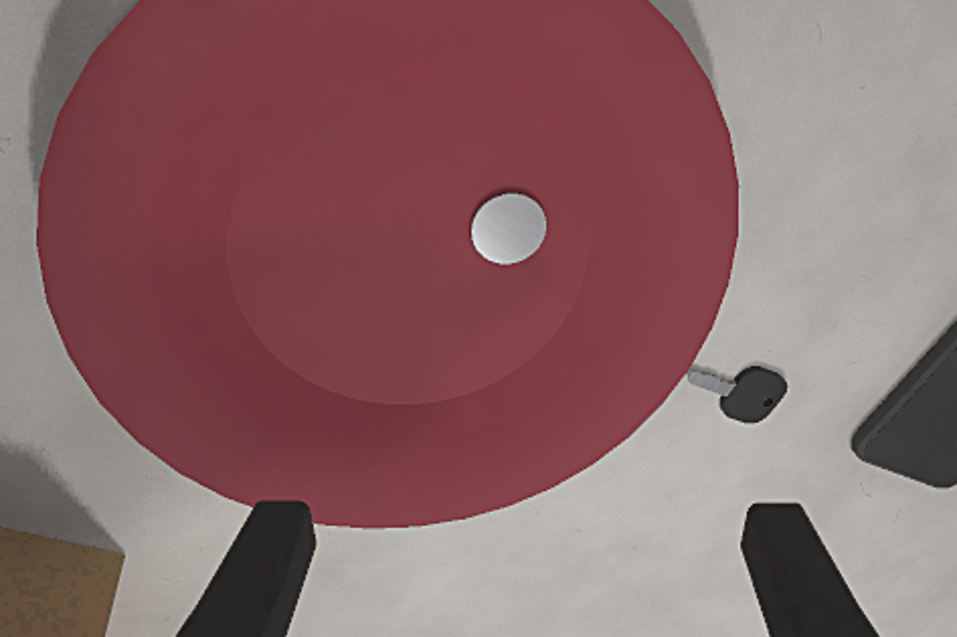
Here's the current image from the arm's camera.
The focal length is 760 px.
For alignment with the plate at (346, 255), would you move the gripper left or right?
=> left
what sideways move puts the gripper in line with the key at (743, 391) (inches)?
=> 3.1 to the right
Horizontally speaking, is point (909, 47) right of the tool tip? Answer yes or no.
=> yes
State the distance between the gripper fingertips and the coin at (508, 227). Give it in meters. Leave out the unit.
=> 0.116
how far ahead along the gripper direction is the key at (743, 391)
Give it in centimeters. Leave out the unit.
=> 14.4
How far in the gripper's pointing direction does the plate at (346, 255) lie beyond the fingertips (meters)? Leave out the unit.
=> 0.108
